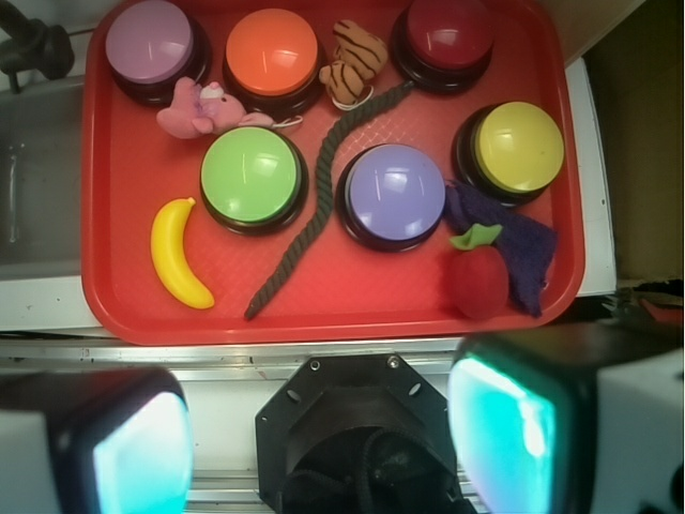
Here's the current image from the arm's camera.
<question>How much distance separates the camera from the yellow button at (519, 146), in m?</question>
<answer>0.270 m or so.</answer>
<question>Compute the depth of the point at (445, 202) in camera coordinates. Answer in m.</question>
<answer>Somewhere near 0.294 m.</answer>
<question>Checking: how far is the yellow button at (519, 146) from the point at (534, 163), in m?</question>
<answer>About 0.018 m.</answer>
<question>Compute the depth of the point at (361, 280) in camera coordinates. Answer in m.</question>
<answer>Maybe 0.298 m.</answer>
